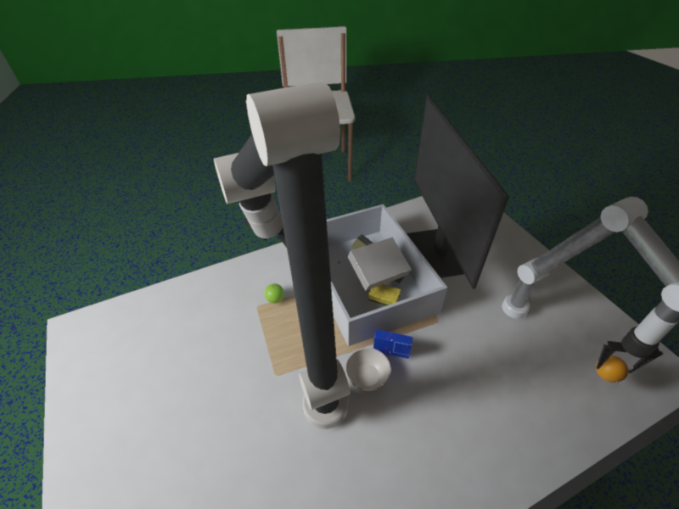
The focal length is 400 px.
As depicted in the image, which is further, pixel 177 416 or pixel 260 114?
pixel 177 416

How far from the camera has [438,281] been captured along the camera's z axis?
1.141m

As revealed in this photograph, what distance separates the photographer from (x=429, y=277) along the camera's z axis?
118.5 centimetres

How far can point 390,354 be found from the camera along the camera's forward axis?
1105mm

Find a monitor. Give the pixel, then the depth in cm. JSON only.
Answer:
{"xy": [455, 199], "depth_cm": 114.2}

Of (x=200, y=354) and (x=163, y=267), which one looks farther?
(x=163, y=267)

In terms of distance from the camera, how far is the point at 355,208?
2.569 meters

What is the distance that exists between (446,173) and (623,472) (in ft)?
4.314

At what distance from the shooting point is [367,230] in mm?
1423

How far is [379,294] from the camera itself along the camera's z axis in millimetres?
1216

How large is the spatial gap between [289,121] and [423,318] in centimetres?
86.1

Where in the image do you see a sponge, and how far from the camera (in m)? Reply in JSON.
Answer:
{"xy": [384, 294], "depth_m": 1.215}

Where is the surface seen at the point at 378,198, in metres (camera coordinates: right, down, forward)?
(0.259, -0.371, 2.640)

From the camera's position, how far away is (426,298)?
1.114 metres

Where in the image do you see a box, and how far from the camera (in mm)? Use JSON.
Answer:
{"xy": [393, 343], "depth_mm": 1065}

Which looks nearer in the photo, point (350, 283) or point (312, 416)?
point (312, 416)

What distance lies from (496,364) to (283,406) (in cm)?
58.0

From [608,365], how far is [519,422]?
25.1cm

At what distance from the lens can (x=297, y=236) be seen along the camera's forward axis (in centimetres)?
58.6

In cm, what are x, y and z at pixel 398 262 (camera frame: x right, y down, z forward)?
(17.8, 2.4, 121.2)
